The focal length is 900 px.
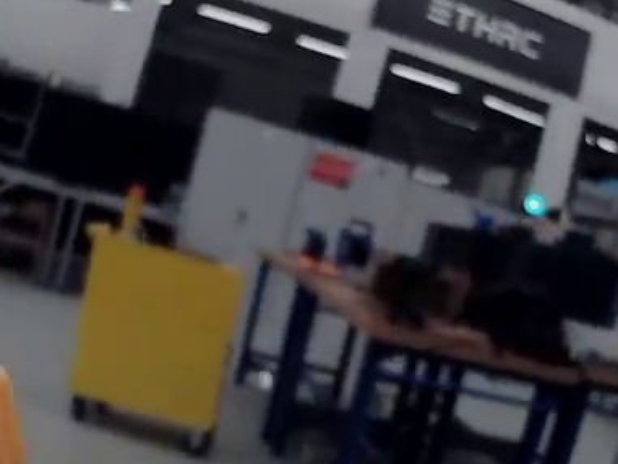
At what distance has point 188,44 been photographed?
674.1cm

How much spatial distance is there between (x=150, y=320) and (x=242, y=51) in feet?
11.56

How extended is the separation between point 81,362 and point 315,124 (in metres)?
3.49

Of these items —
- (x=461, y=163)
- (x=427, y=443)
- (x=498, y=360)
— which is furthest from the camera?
(x=461, y=163)

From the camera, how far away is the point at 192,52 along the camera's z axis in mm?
6742

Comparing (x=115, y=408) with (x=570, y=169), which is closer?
(x=115, y=408)

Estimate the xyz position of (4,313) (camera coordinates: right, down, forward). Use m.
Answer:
(-1.930, 0.509, 5.340)

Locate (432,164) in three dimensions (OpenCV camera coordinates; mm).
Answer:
(934, -513, 6762)

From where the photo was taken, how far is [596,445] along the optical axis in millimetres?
5798

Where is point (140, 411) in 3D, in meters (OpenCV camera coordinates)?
(-0.728, 0.767, 3.728)

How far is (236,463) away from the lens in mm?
3874

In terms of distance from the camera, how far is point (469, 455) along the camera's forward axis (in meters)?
4.61

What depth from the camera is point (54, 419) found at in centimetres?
369.2

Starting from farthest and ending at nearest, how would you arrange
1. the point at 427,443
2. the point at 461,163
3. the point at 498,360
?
the point at 461,163, the point at 427,443, the point at 498,360

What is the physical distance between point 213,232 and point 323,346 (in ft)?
3.72

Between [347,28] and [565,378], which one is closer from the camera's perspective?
[565,378]

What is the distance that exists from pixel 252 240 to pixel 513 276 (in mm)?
3449

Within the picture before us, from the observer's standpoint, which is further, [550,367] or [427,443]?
[427,443]

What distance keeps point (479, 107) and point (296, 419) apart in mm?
3357

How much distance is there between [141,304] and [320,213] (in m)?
2.90

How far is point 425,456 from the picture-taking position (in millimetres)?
4161

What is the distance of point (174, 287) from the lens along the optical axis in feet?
12.18

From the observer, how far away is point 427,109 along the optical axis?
6.78 m
